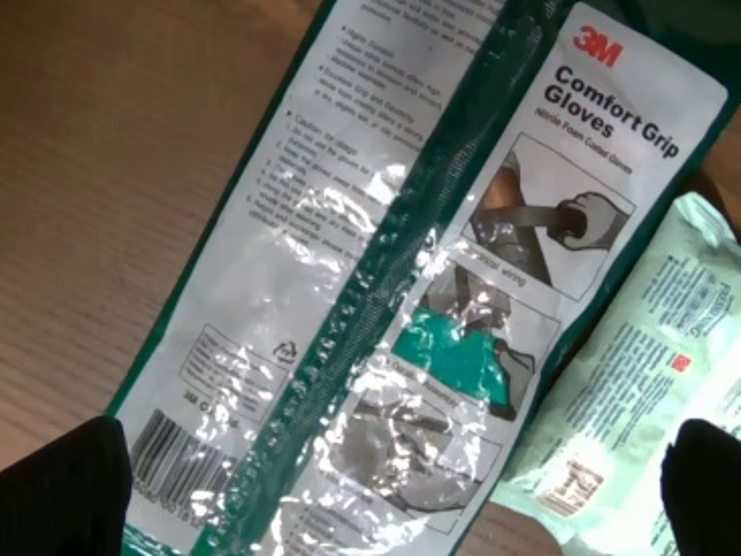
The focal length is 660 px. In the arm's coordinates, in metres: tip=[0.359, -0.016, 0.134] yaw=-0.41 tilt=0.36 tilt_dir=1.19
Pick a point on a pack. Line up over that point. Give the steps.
Pack: pixel (717, 346)
Where the gripper would land: (392, 286)
Gap right in the image ≈ 0.105 m
Gap up in the image ≈ -0.016 m
Image right, in the arm's axes = (cos(yaw), sin(yaw)) = (cos(-0.41), sin(-0.41)) = (0.917, -0.399)
Image up, in the arm's axes = (-sin(yaw), cos(yaw)) = (0.399, 0.917)
Move = gap right × image right + gap up × image up = 0.105 × (0.917, -0.399) + (-0.016) × (0.399, 0.917) = (0.090, -0.057) m
New position = tip + move = (0.359, -0.016) + (0.090, -0.057) = (0.449, -0.073) m
Distance to move = √(0.090² + (-0.057)²) = 0.107 m
Lined up before the move (within 0.02 m)? 0.107 ≥ 0.02, so no
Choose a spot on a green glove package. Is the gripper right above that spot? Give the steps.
Green glove package: pixel (537, 47)
Where the gripper would land: (392, 286)
Gap right in the image ≈ 0.045 m
Gap up in the image ≈ 0.080 m
Image right, in the arm's axes = (cos(yaw), sin(yaw)) = (cos(-0.41), sin(-0.41)) = (0.917, -0.399)
Image up, in the arm's axes = (-sin(yaw), cos(yaw)) = (0.399, 0.917)
Move = gap right × image right + gap up × image up = 0.045 × (0.917, -0.399) + 0.080 × (0.399, 0.917) = (0.073, 0.055) m
New position = tip + move = (0.359, -0.016) + (0.073, 0.055) = (0.432, 0.039) m
Distance to move = √(0.073² + 0.055²) = 0.091 m
Lined up (within 0.02 m)? 0.091 ≥ 0.02, so no
